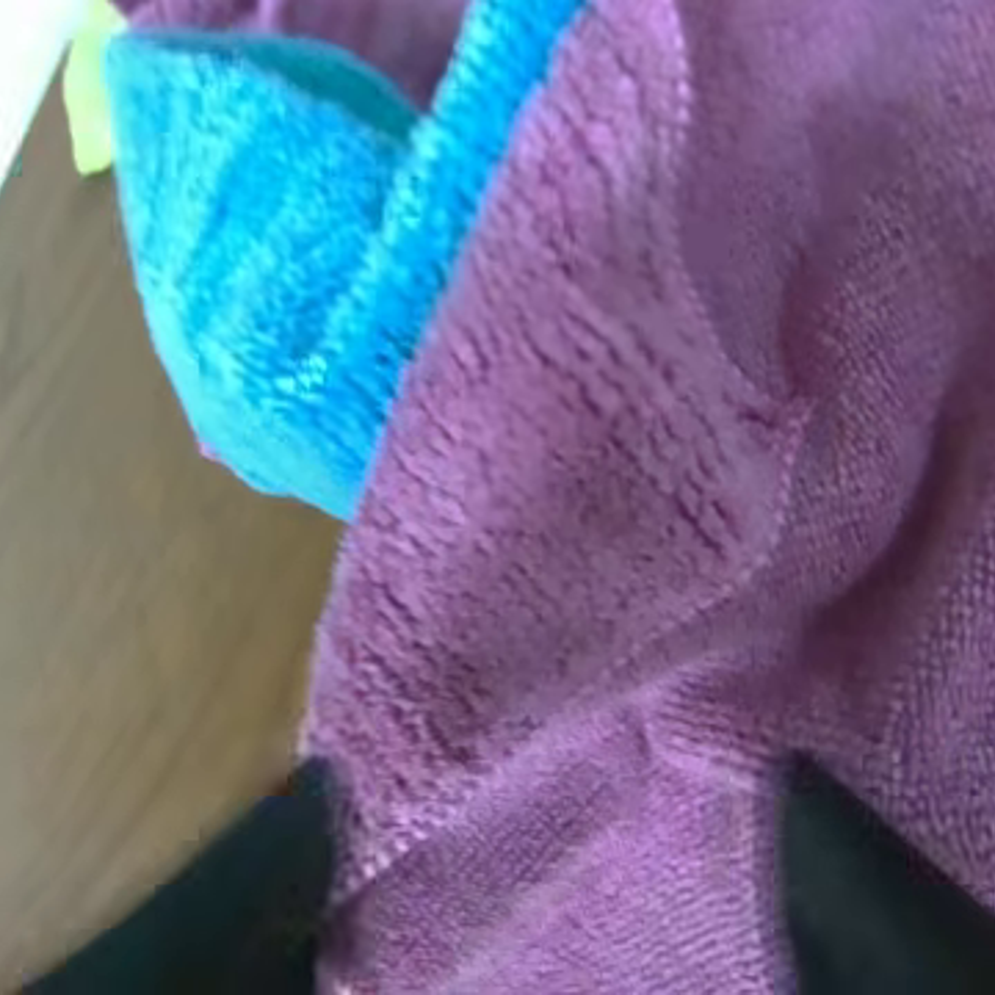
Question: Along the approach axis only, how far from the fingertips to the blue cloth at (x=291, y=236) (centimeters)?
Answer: Approx. 6.8 centimeters

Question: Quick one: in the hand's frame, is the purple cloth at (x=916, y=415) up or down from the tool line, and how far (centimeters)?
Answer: Up 3.3 centimeters

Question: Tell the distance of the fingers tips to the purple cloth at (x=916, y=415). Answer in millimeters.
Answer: Approx. 68 millimeters

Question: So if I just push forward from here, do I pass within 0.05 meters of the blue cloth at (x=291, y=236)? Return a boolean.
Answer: False

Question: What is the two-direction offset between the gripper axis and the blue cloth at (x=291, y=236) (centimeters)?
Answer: Left 3.9 centimeters, up 5.0 centimeters

